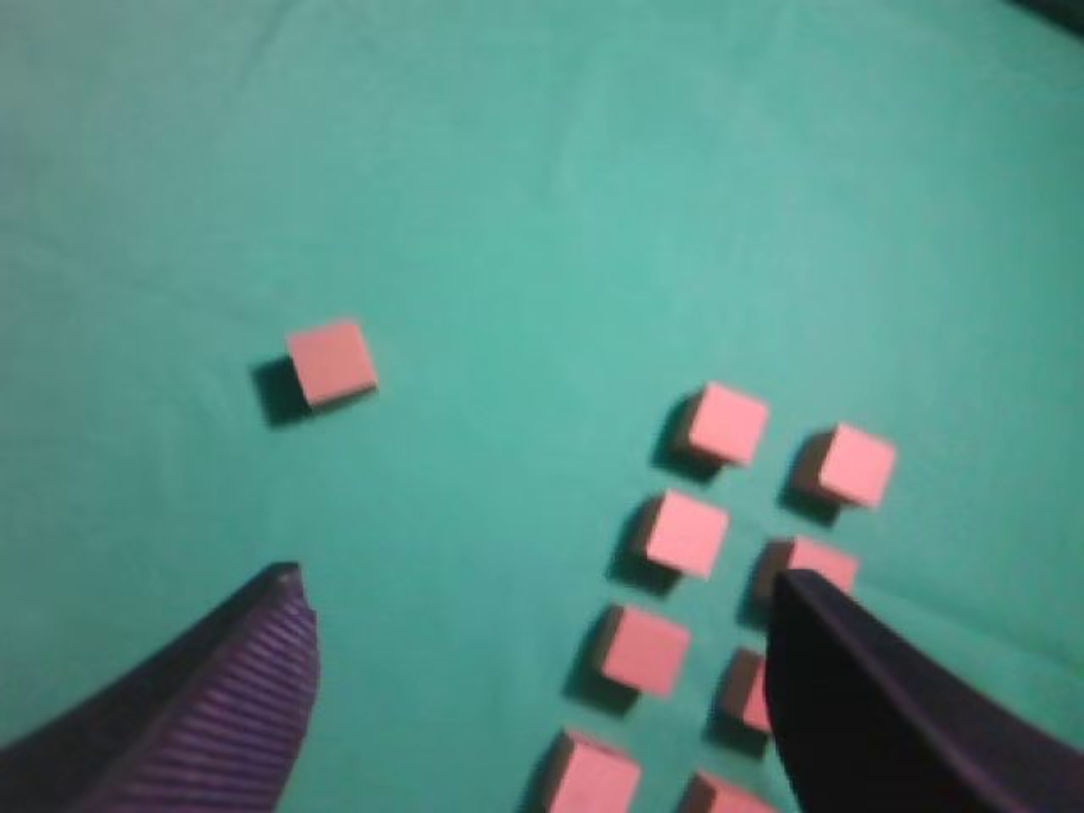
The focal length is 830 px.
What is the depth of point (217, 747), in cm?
8.6
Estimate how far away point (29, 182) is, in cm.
36.5
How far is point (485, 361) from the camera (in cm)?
38.5
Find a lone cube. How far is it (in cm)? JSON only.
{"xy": [329, 365], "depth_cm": 34.6}
